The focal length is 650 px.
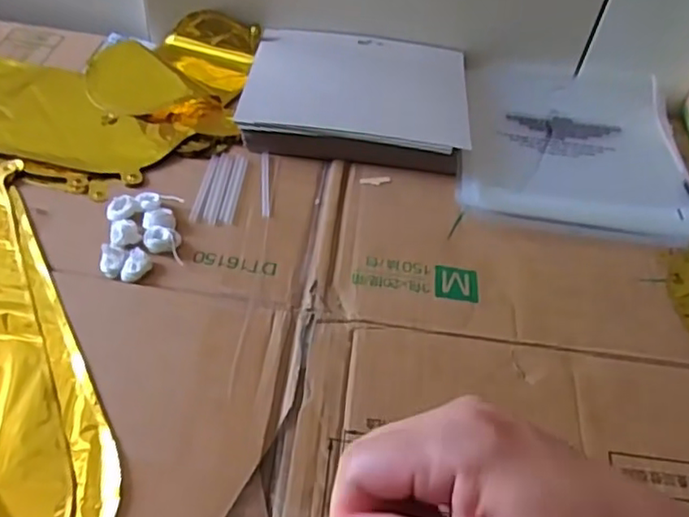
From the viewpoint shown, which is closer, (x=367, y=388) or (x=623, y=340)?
(x=367, y=388)

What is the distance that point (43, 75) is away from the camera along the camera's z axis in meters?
0.643

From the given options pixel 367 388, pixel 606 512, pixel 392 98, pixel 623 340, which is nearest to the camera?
pixel 606 512

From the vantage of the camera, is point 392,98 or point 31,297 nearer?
point 31,297

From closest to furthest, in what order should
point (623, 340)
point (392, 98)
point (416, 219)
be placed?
point (623, 340)
point (416, 219)
point (392, 98)

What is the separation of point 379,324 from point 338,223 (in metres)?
0.111

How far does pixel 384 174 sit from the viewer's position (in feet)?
1.944

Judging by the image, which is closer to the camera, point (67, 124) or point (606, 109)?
point (67, 124)

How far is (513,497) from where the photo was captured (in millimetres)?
196

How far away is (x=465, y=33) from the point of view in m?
0.752

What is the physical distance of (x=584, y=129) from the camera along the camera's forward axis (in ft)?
2.167

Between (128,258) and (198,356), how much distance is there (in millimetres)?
100

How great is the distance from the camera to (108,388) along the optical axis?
41.7 cm

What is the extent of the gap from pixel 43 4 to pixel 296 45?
1.646ft

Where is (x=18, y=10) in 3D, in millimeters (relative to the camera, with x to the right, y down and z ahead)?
(-472, -358, 943)

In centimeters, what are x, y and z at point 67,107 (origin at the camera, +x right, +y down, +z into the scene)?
(-26.0, -14.1, 60.9)

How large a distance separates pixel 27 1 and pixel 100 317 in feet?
2.284

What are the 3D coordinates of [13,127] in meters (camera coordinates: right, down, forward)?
(-0.298, -0.118, 0.587)

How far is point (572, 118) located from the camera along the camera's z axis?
0.684 metres

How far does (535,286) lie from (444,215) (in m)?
0.099

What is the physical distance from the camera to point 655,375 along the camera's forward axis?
1.525 feet

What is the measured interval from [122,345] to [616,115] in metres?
0.539

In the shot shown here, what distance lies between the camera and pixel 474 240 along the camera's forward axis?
21.51 inches
